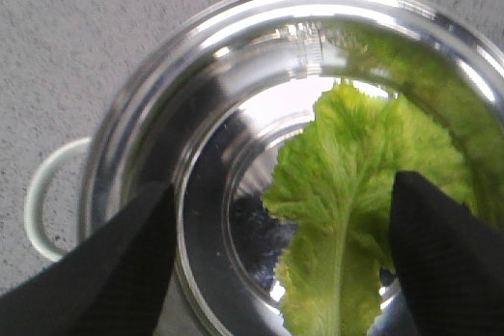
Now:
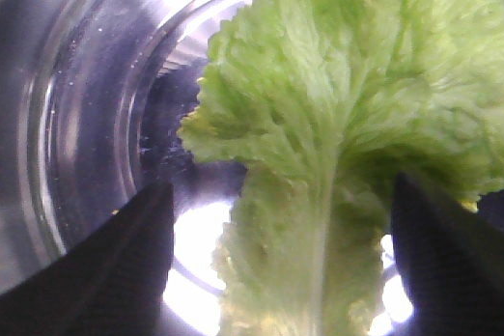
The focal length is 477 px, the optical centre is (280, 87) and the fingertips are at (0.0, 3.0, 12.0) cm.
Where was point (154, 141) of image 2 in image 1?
[243, 209]
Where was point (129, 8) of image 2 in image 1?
[233, 134]
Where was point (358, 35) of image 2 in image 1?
[362, 147]
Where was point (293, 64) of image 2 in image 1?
[325, 163]
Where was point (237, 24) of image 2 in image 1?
[294, 142]
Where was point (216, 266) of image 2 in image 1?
[279, 277]
